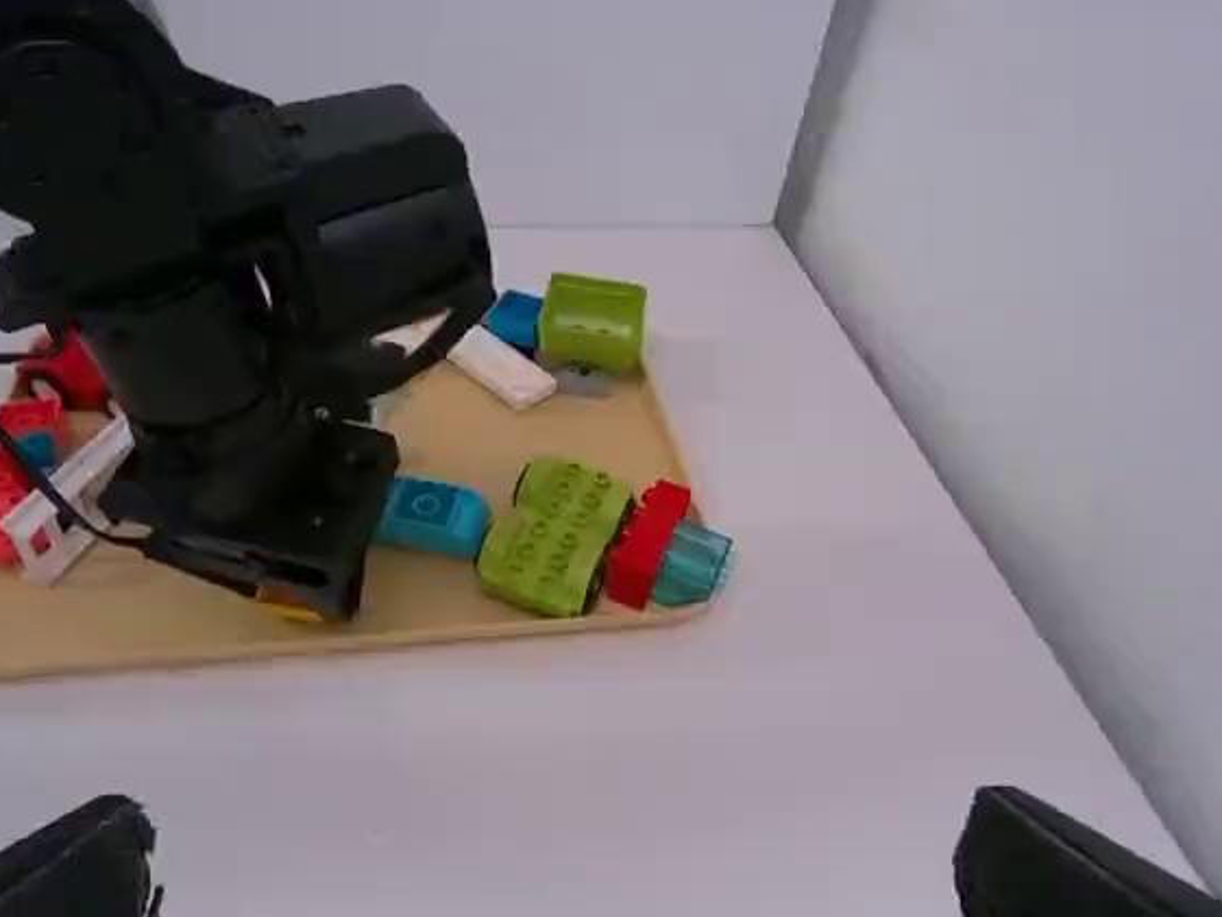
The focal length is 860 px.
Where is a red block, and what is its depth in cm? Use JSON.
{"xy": [650, 545], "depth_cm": 42.4}
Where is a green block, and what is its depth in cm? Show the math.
Position in the image: (556, 536)
Endpoints: (494, 513), (604, 556)
Apparent size = √((604 - 494)² + (556 - 513)²) = 118 px
Actual size ≈ 5.9 cm
Depth = focal length × actual size / apparent size = 860 × 5.9 / 118 = 43.0 cm
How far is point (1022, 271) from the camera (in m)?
0.489
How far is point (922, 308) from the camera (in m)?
0.583
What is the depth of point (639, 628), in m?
0.431
